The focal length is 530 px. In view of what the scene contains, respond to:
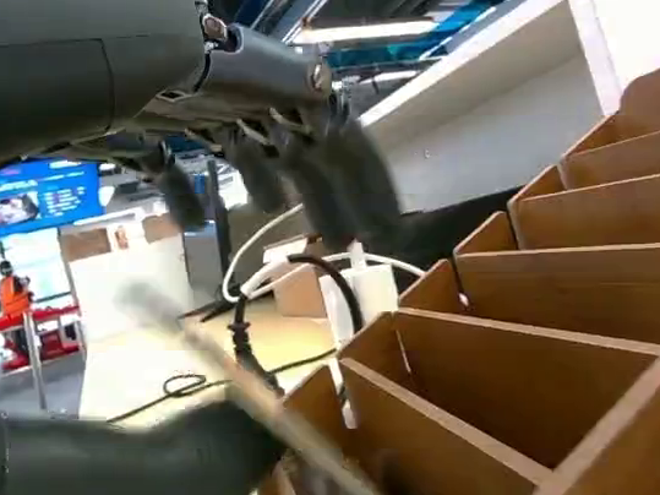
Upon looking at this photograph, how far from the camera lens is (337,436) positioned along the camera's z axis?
167 mm

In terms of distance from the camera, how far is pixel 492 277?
16.2 centimetres

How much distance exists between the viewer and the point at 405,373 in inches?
6.85

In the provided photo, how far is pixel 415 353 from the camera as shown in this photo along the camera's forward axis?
6.52 inches

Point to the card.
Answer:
[243,392]

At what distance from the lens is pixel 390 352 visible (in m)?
0.17

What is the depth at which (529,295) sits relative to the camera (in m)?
0.15
